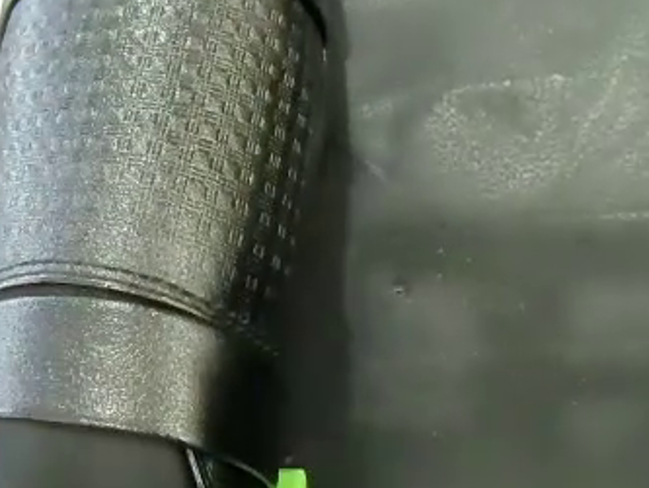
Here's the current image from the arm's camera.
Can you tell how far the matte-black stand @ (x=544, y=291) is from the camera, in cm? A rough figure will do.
17 cm
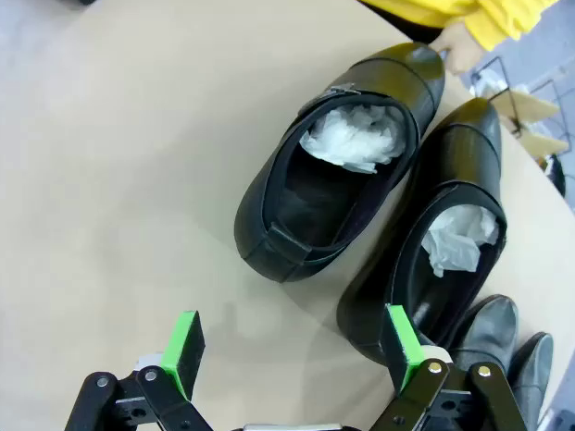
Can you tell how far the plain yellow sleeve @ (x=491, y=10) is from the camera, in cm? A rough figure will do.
36 cm
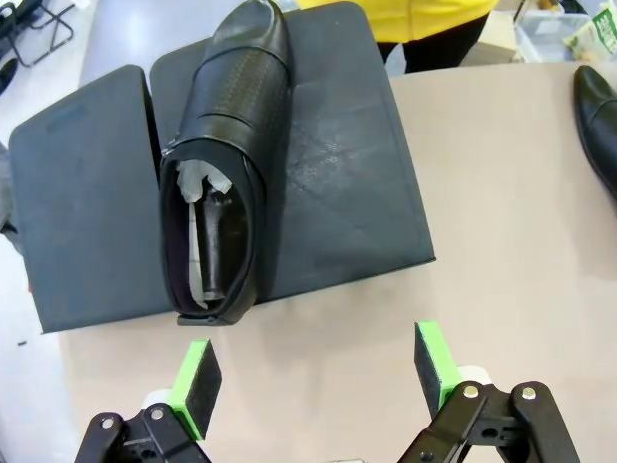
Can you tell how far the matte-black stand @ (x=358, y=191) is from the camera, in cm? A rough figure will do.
30 cm
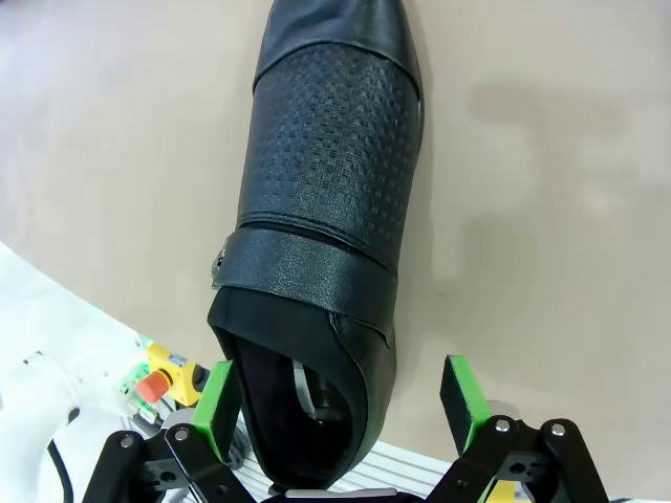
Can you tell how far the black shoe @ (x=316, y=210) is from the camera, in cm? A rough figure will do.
13 cm
